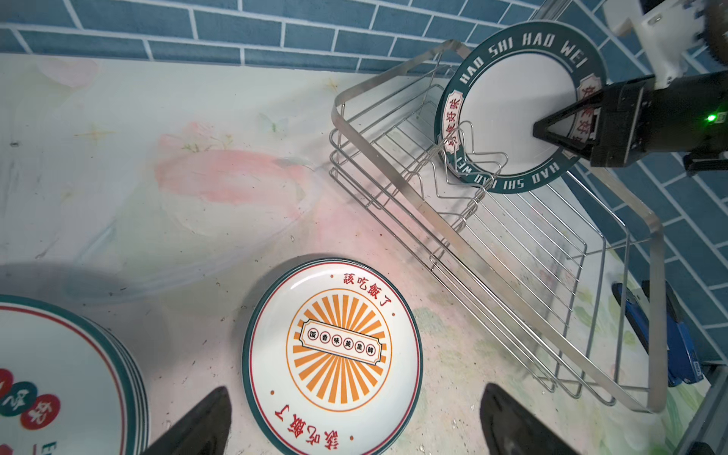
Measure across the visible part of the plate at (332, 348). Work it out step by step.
True span ≈ 17.9 cm
Opposite edges: (242, 356), (421, 356)
Apparent span = 421 − 242 = 179 px
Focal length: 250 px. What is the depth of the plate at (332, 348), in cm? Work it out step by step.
Depth = focal length × true span ÷ apparent span = 250 × 17.9 ÷ 179 = 25.0 cm
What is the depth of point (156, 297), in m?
0.24
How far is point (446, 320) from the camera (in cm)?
32.2
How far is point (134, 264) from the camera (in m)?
0.24
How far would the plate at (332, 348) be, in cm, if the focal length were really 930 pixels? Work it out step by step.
Depth = focal length × true span ÷ apparent span = 930 × 17.9 ÷ 179 = 93.0 cm
